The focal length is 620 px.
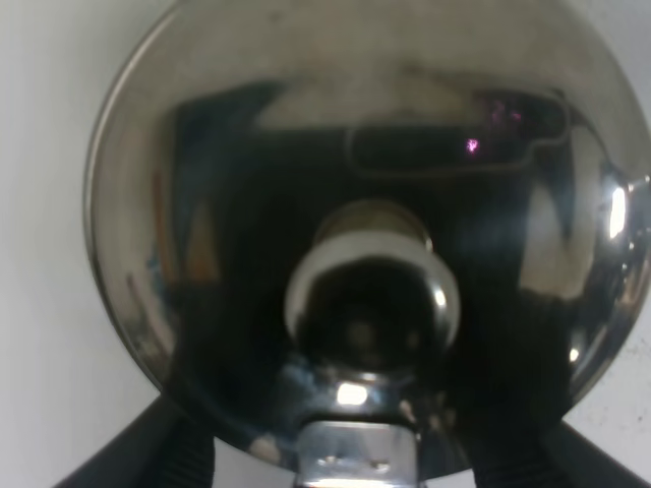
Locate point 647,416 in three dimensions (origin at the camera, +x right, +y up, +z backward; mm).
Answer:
(84, -46, -163)

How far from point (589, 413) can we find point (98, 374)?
0.133 metres

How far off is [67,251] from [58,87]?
4.2 centimetres

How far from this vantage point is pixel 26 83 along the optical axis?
0.157m

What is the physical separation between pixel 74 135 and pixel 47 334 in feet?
0.183

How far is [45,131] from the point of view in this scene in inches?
6.27

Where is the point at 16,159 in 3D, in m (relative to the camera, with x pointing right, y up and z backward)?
(-0.079, 0.020, -0.162)

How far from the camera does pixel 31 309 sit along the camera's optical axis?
17.1 centimetres

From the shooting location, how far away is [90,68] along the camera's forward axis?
15.5cm

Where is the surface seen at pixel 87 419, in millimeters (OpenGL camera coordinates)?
(-66, -51, -176)

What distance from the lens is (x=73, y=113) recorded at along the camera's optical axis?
15.8 cm

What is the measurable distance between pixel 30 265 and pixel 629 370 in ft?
0.524

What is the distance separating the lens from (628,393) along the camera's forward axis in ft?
0.531

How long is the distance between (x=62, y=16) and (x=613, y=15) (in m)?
0.130

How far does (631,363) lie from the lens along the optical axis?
0.525 feet

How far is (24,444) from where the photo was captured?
7.09 inches

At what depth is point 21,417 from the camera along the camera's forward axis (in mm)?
178

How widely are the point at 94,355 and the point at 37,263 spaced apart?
0.029 m
